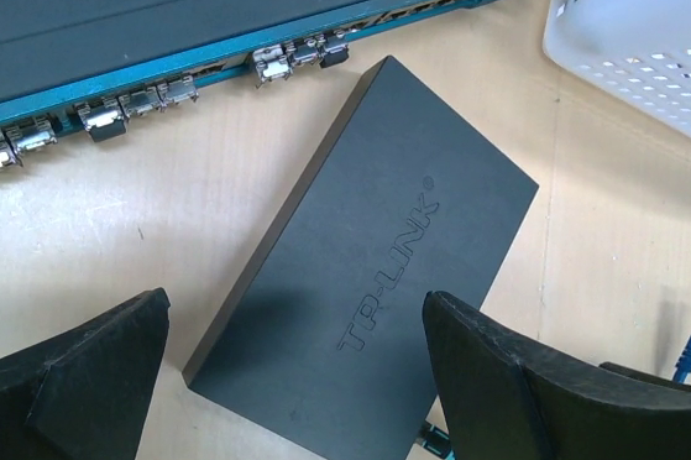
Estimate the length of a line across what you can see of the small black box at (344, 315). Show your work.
True span ≈ 15.5 cm
Endpoints: (284, 435), (449, 107)
Span in the image = √((449 − 284)² + (435 − 107)²) = 367 px
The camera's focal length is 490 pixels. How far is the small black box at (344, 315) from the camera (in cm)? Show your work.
Distance = focal length × true span / span in the image = 490 × 15.5 / 367 = 20.7 cm
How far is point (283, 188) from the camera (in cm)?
21.2
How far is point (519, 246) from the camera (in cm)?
26.0
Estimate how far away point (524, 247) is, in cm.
26.1
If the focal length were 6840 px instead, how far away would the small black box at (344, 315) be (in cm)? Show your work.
Distance = focal length × true span / span in the image = 6840 × 15.5 / 367 = 288.9 cm
